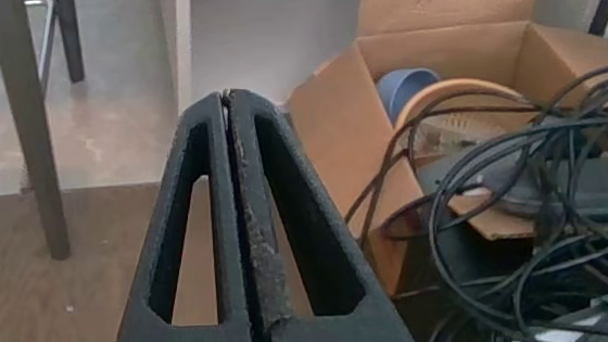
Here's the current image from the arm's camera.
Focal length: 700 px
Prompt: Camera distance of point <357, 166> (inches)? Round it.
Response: It's about 33 in away.

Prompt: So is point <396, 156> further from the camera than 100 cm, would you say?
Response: no

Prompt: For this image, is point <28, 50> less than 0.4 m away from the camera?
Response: no

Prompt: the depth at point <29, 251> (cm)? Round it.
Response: It's roughly 93 cm from the lens.

